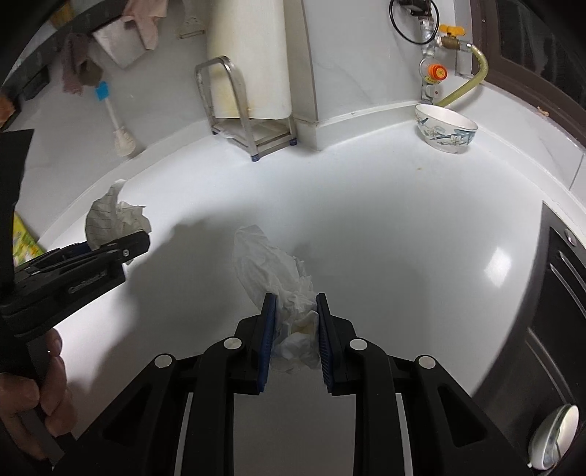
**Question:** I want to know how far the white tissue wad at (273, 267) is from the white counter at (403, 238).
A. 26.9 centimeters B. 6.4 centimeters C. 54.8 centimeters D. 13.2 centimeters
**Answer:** D. 13.2 centimeters

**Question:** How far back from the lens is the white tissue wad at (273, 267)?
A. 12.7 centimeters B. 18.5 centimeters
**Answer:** A. 12.7 centimeters

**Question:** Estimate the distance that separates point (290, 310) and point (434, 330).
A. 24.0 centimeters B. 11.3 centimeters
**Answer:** B. 11.3 centimeters

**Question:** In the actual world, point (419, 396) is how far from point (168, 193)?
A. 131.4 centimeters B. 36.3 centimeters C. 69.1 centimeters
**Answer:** B. 36.3 centimeters

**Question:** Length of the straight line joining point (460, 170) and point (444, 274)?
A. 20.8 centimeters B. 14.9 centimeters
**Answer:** A. 20.8 centimeters

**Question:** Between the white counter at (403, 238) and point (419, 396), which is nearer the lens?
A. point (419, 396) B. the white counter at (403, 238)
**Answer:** A. point (419, 396)

